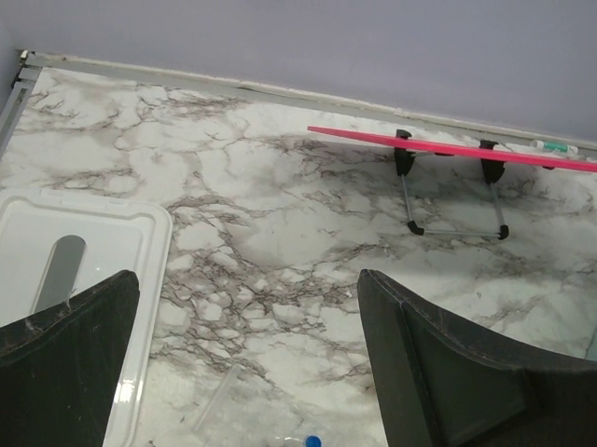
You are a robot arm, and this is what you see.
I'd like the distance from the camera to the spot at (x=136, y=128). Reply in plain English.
Looking through the camera, the spot at (x=136, y=128) is about 55.7cm away.
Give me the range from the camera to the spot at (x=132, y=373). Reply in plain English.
The depth of the spot at (x=132, y=373) is 40.0cm.
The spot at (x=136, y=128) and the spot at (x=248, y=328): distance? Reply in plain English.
A string stretched from the spot at (x=136, y=128) to the spot at (x=248, y=328) would measure 32.2cm.
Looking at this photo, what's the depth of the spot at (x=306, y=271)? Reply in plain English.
The distance between the camera and the spot at (x=306, y=271) comes out to 51.5cm.
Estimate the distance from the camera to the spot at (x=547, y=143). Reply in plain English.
Measured from the camera, the spot at (x=547, y=143) is 74.6cm away.
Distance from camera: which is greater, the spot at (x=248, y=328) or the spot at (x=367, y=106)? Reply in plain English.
Between the spot at (x=248, y=328) and the spot at (x=367, y=106), the greater distance from the camera belongs to the spot at (x=367, y=106).
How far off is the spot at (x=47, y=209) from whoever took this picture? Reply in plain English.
The spot at (x=47, y=209) sits 45.9cm from the camera.
